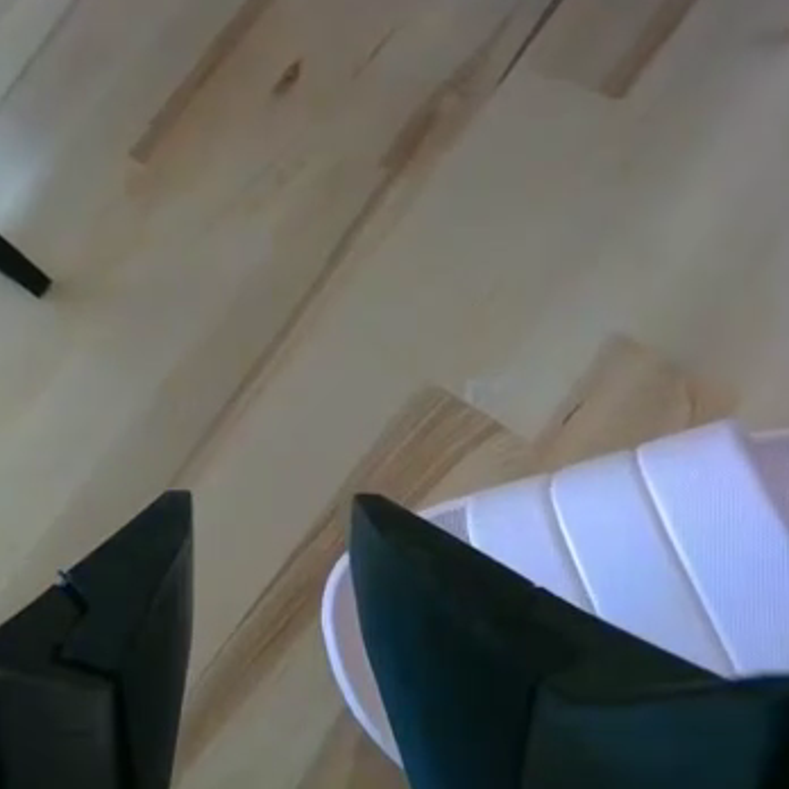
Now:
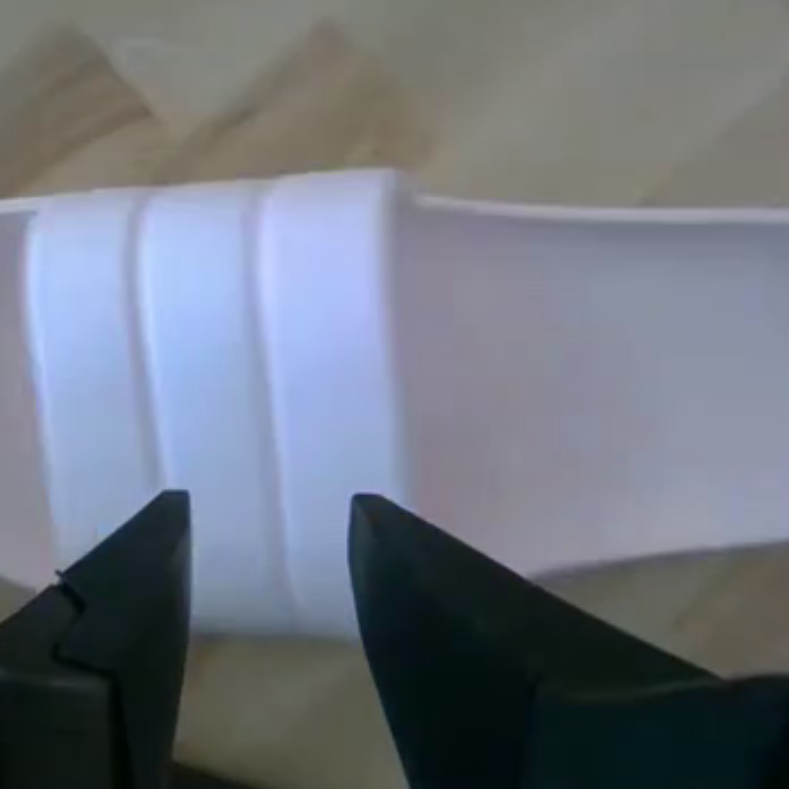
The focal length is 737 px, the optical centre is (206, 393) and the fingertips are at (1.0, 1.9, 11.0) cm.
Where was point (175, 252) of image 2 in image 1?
[589, 510]
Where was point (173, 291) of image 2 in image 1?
[597, 537]
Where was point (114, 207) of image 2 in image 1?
[529, 491]
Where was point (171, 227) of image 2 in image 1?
[579, 494]
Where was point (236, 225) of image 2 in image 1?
[630, 480]
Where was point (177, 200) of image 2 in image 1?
[576, 474]
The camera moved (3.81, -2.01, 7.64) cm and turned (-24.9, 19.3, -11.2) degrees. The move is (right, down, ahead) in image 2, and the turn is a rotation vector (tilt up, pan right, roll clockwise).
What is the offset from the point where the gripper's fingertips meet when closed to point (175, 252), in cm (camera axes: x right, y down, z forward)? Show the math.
Match in image 1: (589, 510)
Lens distortion: small
Corrected for the turn = (589, 510) rotated by (24.9, -19.3, 11.2) degrees = (316, 231)
Parallax in x = 316 - 175 = 141 px
Pixels from centre = 316 - 206 = 110 px
Depth = (focal length * move right - pixels from centre * move ahead) / parallax = (737 * 3.81 - 110 * 7.64) / 141 = (2807.97 - 840.4) / 141 = 1967.57 / 141 = 14.0 cm
Right of the camera = (x - centre x) * depth / focal length = (175 - 206) * 14.0 / 737 = -0.6 cm
Down from the camera = (y - centre y) * depth / focal length = (252 - 393) * 14.0 / 737 = -2.7 cm
Offset = (right, down, depth) - fingertips = (-0.6, -2.7, 14.0) - (1.0, 1.9, 11.0) = (-1.6, -4.6, 3.0) cm
Would closing now pinch that exact spot? no
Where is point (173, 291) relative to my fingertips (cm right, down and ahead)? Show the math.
Match in image 1: (597, 537)
Lens distortion: small
Corrected for the turn = (597, 537) rotated by (24.9, -19.3, 11.2) degrees = (315, 256)
Parallax in x = 315 - 173 = 142 px
Pixels from centre = 315 - 206 = 109 px
Depth = (focal length * move right - pixels from centre * move ahead) / parallax = (737 * 3.81 - 109 * 7.64) / 142 = (2807.97 - 832.76) / 142 = 1975.21 / 142 = 13.9 cm
Right of the camera = (x - centre x) * depth / focal length = (173 - 206) * 13.9 / 737 = -0.6 cm
Down from the camera = (y - centre y) * depth / focal length = (291 - 393) * 13.9 / 737 = -1.9 cm
Offset = (right, down, depth) - fingertips = (-0.6, -1.9, 13.9) - (1.0, 1.9, 11.0) = (-1.6, -3.8, 2.9) cm
Would closing now pinch that exact spot? no
